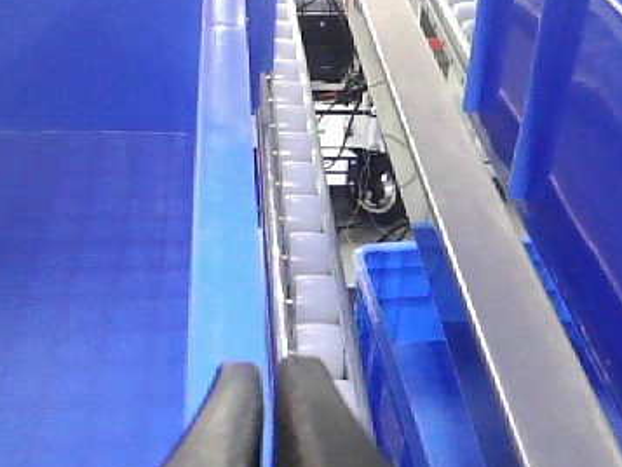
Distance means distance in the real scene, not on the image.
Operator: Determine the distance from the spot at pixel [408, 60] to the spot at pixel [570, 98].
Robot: About 7.8 inches.
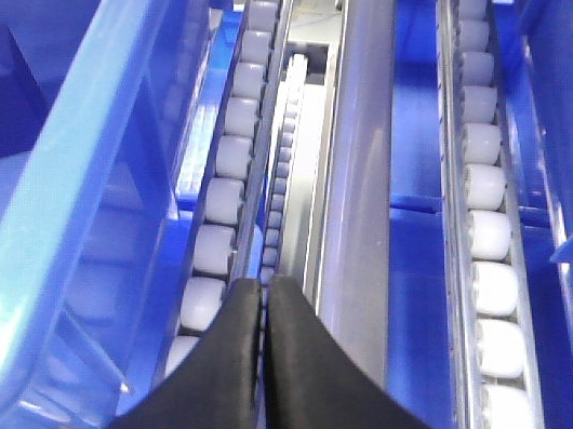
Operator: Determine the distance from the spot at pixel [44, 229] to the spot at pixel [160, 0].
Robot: About 4.2 inches.
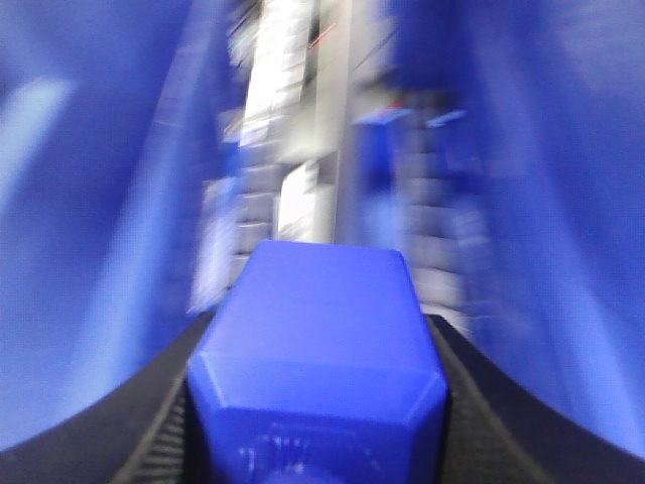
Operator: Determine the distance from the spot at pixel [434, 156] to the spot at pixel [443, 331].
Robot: About 17.1 inches.
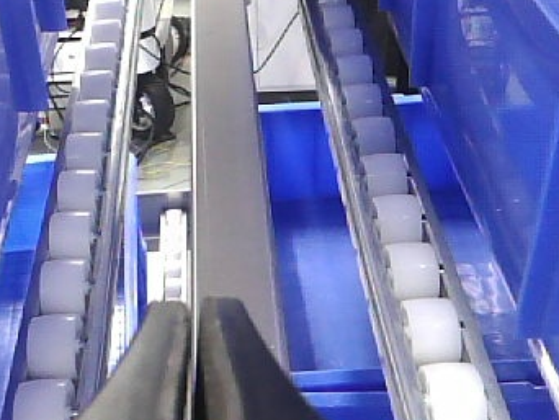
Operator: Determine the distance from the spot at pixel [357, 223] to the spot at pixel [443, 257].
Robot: About 2.0 inches.
